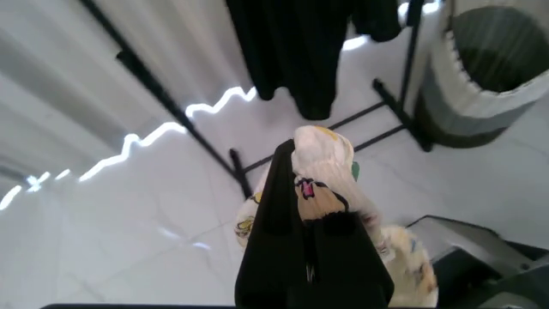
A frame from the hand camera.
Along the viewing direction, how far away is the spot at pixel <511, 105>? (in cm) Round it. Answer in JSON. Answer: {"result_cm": 70}
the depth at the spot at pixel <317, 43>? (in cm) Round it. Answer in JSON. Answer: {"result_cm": 61}
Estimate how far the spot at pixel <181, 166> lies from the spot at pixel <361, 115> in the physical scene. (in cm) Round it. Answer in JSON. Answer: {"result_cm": 83}
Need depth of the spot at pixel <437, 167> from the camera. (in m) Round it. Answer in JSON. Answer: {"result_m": 1.02}
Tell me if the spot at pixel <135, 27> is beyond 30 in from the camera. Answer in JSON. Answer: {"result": true}
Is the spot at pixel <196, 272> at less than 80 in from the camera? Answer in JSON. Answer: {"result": true}
